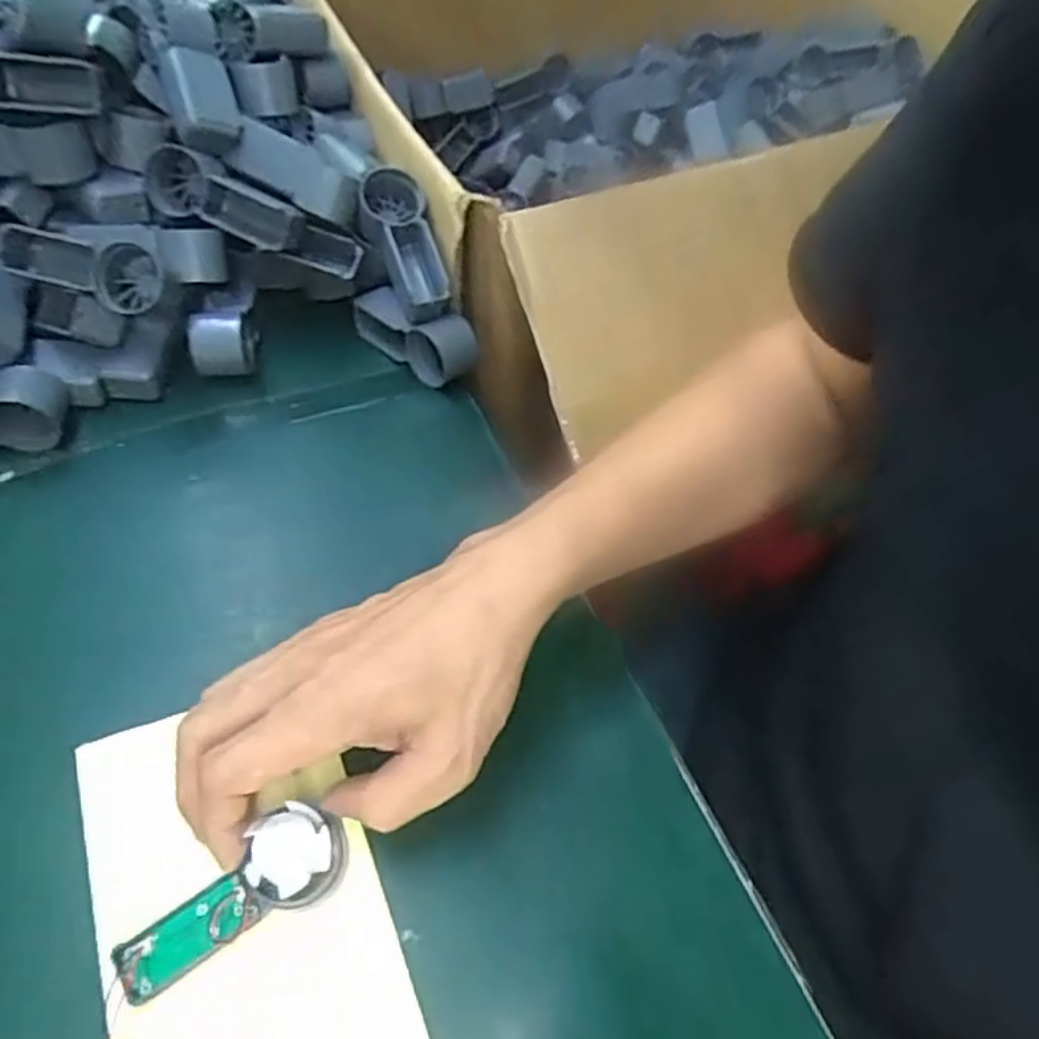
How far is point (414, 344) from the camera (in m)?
0.499
